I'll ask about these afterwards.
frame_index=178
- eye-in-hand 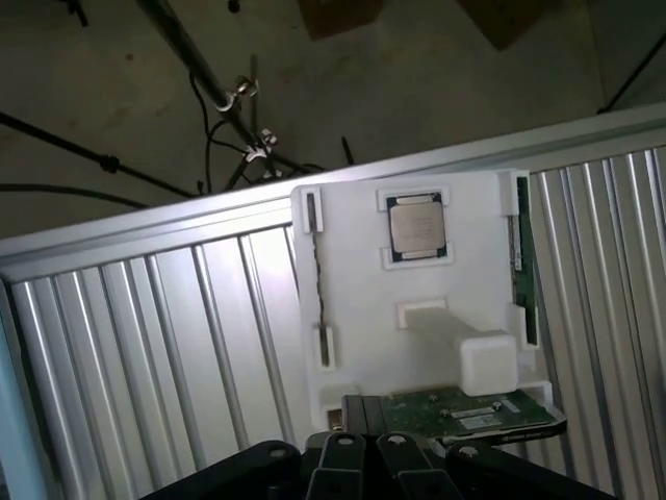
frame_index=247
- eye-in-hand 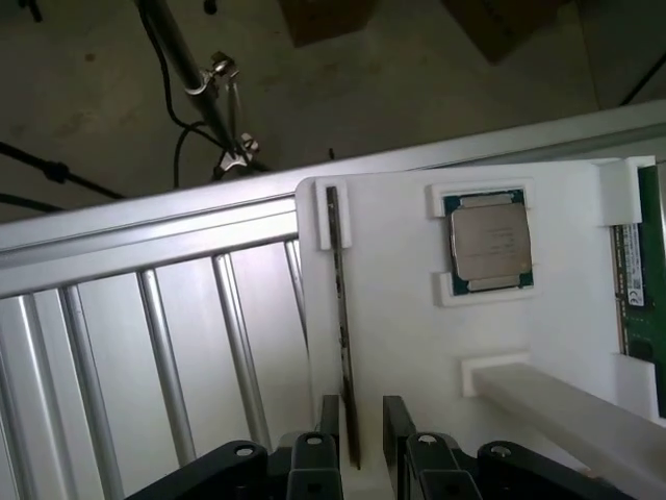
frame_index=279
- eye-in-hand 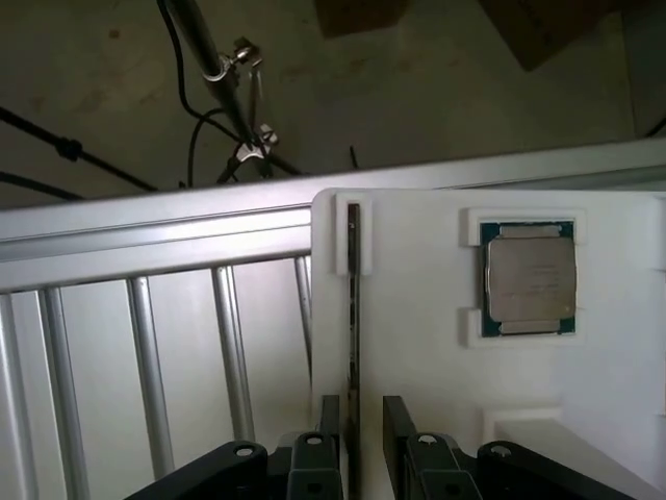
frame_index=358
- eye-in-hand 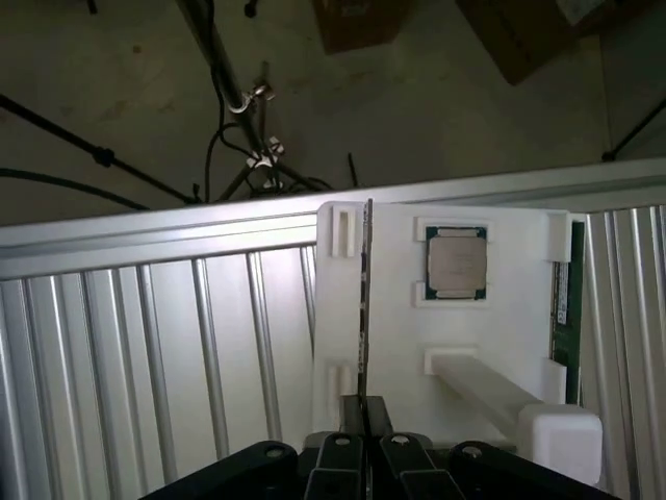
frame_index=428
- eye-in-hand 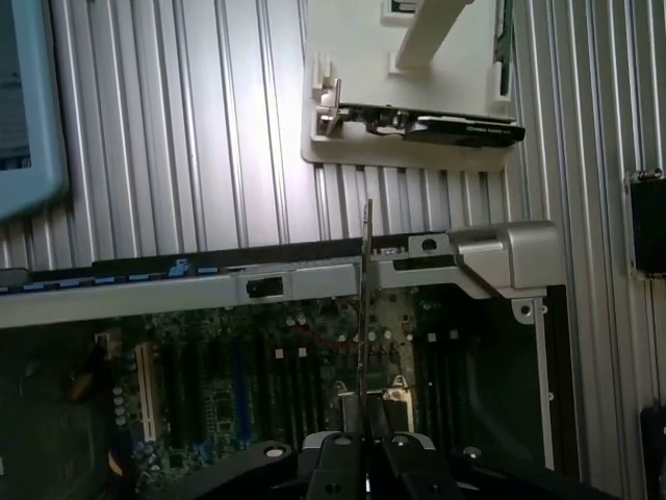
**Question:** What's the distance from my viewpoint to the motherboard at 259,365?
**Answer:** 37.7 centimeters

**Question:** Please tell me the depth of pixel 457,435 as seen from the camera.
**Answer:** 38.4 centimeters

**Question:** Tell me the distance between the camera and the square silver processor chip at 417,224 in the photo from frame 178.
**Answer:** 32.7 centimeters

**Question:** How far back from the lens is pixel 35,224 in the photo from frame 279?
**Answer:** 18.8 centimeters

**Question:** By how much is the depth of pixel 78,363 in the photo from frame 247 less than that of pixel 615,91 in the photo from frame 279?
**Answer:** 90.3 centimeters

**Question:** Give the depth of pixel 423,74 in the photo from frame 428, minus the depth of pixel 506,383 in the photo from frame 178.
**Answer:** 18.3 centimeters

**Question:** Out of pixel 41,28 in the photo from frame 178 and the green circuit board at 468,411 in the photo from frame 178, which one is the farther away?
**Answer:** Pixel 41,28 in the photo from frame 178

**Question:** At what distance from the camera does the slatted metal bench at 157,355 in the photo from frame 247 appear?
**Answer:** 21.8 centimeters

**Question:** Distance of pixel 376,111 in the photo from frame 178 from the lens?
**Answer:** 118.1 centimeters

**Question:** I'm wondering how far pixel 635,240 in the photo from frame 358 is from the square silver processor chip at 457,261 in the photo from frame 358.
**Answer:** 15.8 centimeters

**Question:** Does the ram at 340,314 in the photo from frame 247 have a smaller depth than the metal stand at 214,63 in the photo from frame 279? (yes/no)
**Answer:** Yes

